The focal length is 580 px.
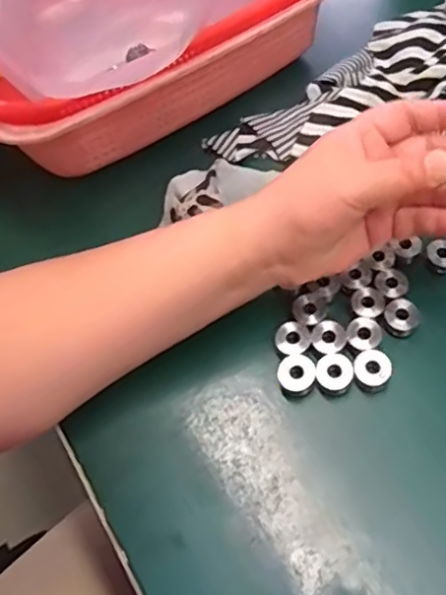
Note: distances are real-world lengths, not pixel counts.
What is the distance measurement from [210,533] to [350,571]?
67mm

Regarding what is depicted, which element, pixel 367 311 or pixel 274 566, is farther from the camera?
pixel 367 311

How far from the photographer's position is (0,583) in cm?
53.9

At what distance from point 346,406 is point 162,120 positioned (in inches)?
9.04

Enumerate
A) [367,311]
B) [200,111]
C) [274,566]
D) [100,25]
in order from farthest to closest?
1. [100,25]
2. [200,111]
3. [367,311]
4. [274,566]

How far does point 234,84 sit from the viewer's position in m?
0.425

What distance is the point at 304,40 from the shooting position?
1.438 feet

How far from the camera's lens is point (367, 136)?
0.301 meters

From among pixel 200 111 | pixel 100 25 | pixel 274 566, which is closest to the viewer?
pixel 274 566

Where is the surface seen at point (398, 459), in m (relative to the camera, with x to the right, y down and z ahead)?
(0.105, 0.093, 0.359)

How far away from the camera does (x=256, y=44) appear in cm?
40.0

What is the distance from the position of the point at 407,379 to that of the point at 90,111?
0.254 metres

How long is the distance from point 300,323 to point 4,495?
393mm

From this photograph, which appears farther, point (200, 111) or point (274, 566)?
point (200, 111)

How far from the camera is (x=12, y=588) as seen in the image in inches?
21.06

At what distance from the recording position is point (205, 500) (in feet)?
1.021

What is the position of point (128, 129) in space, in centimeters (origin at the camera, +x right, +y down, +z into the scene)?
(-6.3, -11.6, 39.7)

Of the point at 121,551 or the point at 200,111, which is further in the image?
the point at 200,111

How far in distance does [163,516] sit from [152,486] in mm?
15

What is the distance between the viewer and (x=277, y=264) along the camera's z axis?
1.007ft

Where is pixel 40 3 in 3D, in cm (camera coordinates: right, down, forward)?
(-15.2, -24.7, 47.9)

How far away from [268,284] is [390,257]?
88 mm

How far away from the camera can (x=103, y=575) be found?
524 mm
